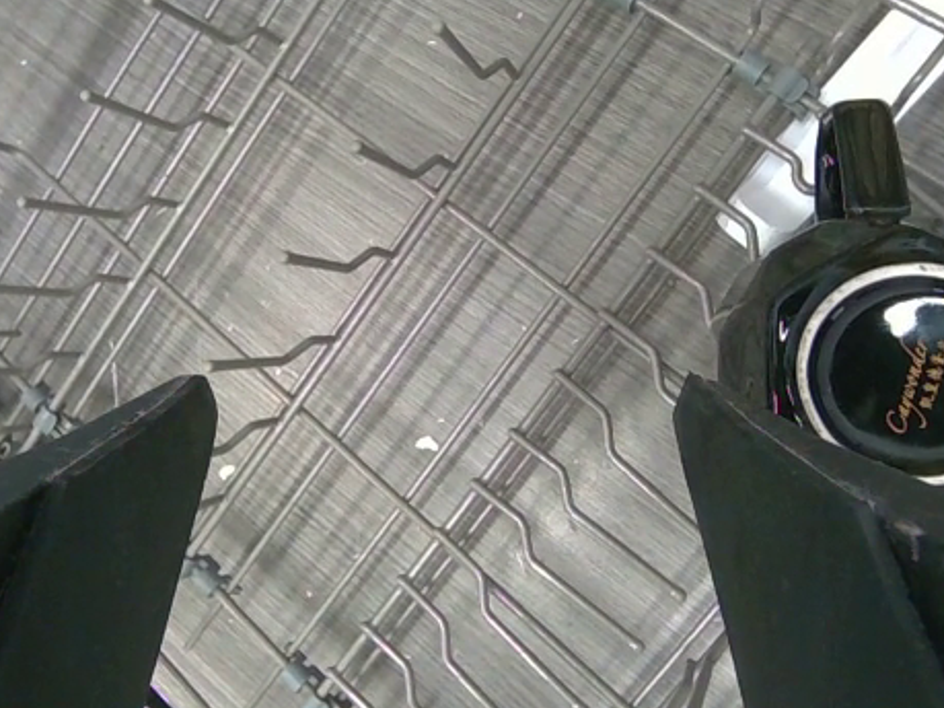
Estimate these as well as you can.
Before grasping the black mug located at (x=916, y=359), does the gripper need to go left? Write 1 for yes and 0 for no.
0

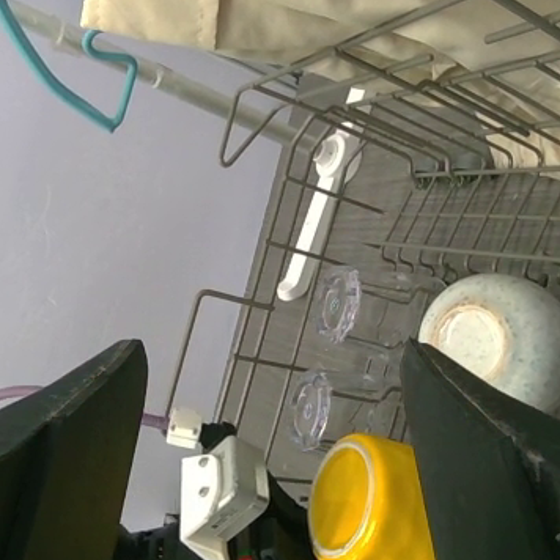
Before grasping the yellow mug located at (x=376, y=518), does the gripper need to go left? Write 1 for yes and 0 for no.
0

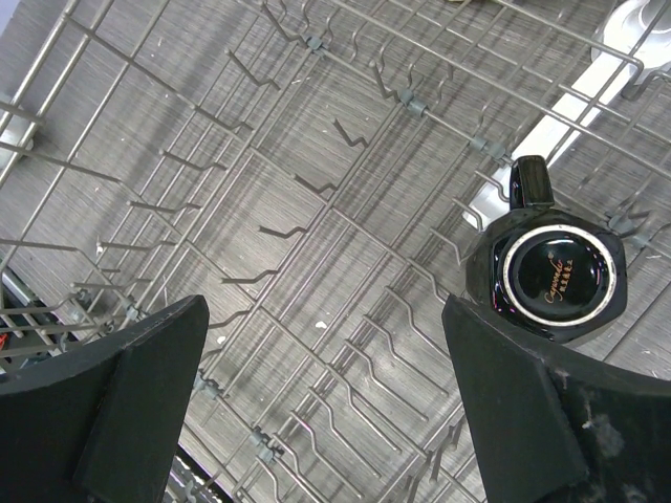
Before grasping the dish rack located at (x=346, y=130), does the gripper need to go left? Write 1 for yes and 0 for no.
0

